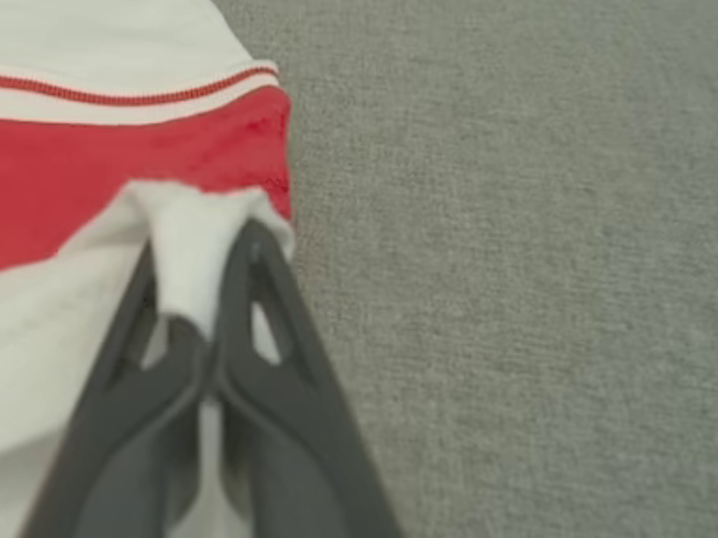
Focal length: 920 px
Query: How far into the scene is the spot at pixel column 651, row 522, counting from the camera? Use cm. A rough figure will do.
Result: Roughly 16 centimetres from the viewpoint.
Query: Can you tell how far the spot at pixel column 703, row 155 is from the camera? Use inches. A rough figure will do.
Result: 9 inches from the camera.
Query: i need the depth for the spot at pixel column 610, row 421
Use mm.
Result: Around 173 millimetres.
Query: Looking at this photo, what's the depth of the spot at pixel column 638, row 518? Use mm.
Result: The depth is 162 millimetres.
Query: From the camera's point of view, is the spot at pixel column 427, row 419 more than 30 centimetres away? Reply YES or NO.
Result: NO
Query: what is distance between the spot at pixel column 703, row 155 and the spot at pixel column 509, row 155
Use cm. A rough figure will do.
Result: Around 5 centimetres.
